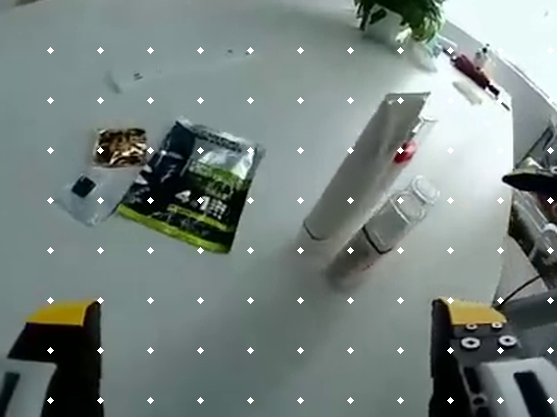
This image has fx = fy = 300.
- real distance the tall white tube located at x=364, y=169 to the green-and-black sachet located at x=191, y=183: 0.18 m
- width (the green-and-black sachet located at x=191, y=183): 0.11 m
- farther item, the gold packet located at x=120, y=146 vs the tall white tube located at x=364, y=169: the gold packet
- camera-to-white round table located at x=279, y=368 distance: 0.21 m
